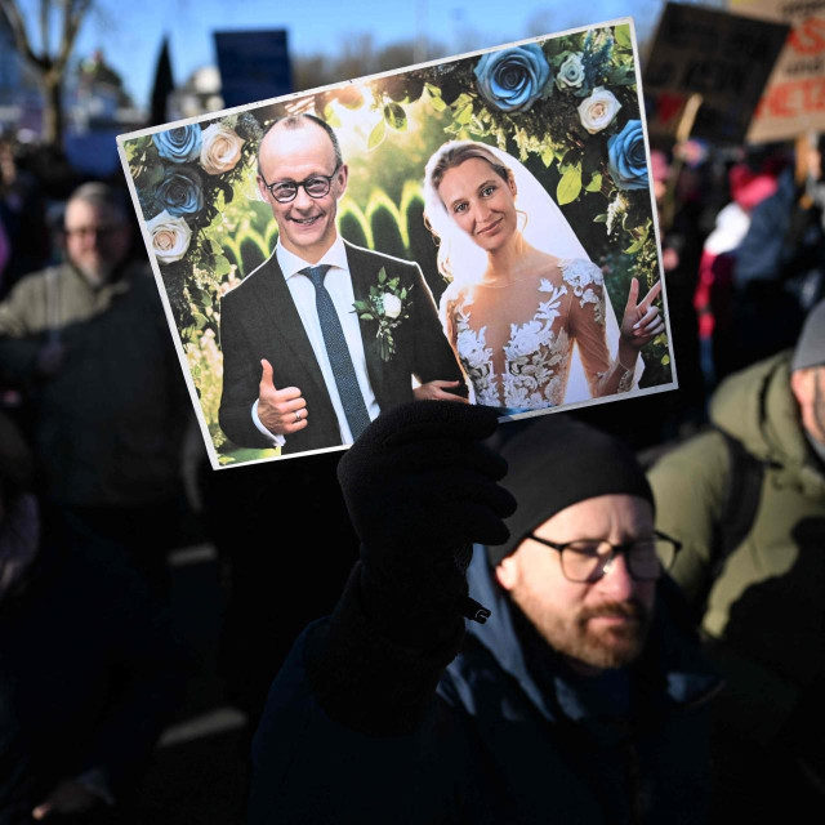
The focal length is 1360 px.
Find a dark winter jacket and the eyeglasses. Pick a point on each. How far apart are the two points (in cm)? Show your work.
Dark winter jacket: at (496, 734), depth ≈ 135.4 cm
Eyeglasses: at (606, 552), depth ≈ 146.7 cm
Difference in the image plane ≈ 21.0 cm
Depth difference = 146.7 - 135.4 = 11.3 cm
Straight-line distance = √(difference in the image plane² + depth difference²) = √(21.0² + 11.3²) = 23.8 cm
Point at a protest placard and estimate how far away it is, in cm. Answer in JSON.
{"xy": [409, 242], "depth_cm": 104.3}
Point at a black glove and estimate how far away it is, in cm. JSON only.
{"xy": [423, 514], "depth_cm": 100.7}
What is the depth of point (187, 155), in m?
1.037
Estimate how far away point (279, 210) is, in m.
1.047
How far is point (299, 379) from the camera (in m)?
1.064
